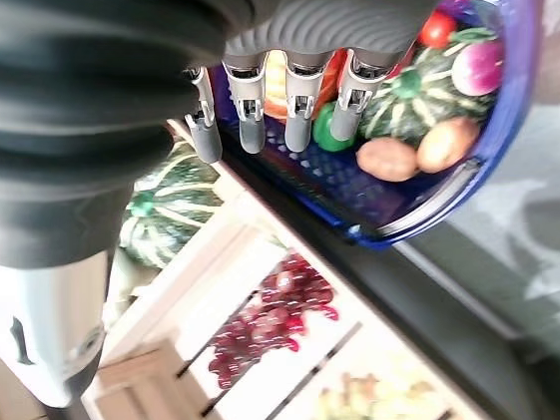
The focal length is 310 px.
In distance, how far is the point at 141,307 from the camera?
0.444m

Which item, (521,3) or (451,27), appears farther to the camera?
(451,27)

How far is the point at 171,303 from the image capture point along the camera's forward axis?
483mm

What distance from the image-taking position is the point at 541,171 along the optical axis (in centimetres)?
59.4

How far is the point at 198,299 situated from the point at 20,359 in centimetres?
51.6

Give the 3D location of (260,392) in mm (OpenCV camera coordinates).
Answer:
(-33, 301, 504)

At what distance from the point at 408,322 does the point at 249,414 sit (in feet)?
1.072

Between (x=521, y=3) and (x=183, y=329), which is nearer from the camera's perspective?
(x=521, y=3)

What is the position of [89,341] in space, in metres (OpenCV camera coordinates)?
(-0.042, 0.029, 0.068)

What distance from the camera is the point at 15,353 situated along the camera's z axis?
2.31 inches

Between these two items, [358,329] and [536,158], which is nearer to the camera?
[358,329]

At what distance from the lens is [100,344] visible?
73 mm

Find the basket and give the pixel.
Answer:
(506, 137)

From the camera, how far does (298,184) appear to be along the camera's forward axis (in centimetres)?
46.3

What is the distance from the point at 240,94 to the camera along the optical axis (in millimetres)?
146

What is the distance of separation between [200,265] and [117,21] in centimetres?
44.9

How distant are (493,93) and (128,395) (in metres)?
0.674

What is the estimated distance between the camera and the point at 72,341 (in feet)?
0.208
